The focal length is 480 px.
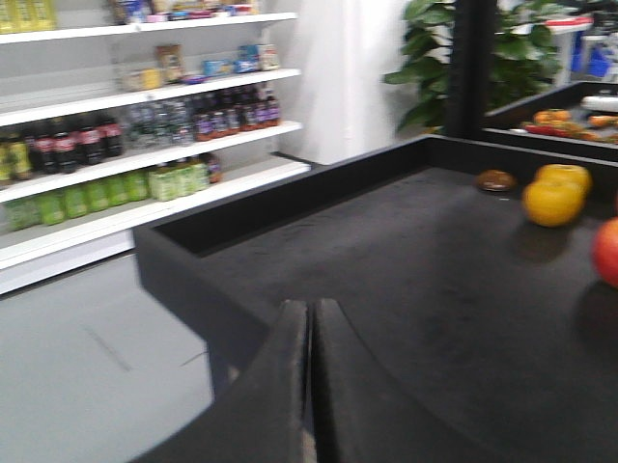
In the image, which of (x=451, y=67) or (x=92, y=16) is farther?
(x=92, y=16)

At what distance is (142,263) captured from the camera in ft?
2.291

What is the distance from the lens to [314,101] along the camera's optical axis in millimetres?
2814

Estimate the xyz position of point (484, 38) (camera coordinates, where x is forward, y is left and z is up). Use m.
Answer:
(1.017, -0.374, 0.379)

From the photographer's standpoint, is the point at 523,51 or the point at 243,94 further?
the point at 243,94

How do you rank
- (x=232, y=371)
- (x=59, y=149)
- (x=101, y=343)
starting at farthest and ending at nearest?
(x=59, y=149) → (x=101, y=343) → (x=232, y=371)

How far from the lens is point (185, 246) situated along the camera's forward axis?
0.740 m

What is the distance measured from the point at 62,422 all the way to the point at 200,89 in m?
1.614

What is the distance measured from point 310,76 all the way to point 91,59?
1153 millimetres

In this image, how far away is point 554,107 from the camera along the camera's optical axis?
4.788 ft

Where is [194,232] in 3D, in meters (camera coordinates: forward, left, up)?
(0.747, 0.176, -0.025)

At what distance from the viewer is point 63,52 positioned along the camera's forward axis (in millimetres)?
2258

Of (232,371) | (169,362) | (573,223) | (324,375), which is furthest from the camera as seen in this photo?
(169,362)

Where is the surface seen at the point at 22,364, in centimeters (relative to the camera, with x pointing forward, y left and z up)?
(160.8, 94.7, -49.2)

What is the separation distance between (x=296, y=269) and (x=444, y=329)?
233 millimetres

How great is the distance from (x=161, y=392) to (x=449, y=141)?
1090mm

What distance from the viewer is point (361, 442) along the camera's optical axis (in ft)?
0.204

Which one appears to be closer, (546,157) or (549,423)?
(549,423)

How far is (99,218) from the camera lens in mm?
2328

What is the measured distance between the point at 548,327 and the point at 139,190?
227.1 cm

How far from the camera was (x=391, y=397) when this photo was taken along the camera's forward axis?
0.076 metres

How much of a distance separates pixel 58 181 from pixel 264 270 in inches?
68.23

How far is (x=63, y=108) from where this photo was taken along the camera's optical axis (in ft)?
6.799
